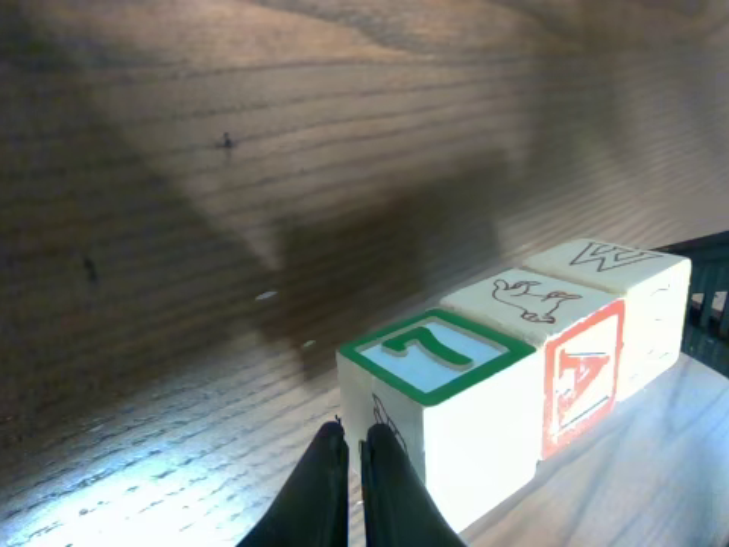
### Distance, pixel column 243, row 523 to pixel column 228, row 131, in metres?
About 0.094 m.

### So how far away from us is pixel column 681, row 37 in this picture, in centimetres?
About 26.8 cm.

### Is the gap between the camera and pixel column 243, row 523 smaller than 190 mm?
Yep.

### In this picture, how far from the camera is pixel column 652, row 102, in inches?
About 9.9 in.

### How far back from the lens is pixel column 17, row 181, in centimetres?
About 8.6 cm.

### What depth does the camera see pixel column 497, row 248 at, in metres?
About 0.176 m.

